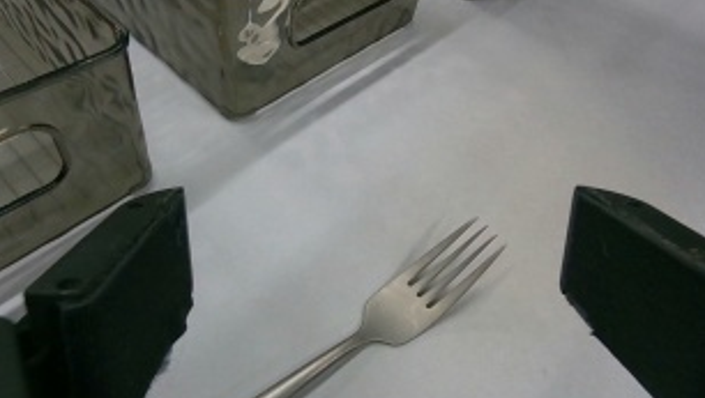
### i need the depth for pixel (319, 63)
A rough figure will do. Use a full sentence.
The range from the camera to pixel (319, 63) is 266 mm.

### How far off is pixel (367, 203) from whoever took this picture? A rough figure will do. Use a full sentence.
The estimated depth of pixel (367, 203) from the camera is 233 mm.

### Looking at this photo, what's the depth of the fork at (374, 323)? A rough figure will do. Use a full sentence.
The fork at (374, 323) lies at roughly 199 mm from the camera.

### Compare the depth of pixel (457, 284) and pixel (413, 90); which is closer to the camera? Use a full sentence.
Of pixel (457, 284) and pixel (413, 90), the shallower in depth is pixel (457, 284).

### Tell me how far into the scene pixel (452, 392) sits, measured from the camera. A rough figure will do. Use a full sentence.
Seen from the camera, pixel (452, 392) lies at a depth of 190 mm.

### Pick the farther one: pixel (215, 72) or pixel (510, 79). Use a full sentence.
Checking pixel (215, 72) against pixel (510, 79), the farther from the camera turns out to be pixel (510, 79).

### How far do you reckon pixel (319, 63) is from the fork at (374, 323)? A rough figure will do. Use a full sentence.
distance from pixel (319, 63) to the fork at (374, 323) is roughly 142 mm

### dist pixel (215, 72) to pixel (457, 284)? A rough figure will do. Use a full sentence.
Pixel (215, 72) and pixel (457, 284) sit about 145 mm from each other.

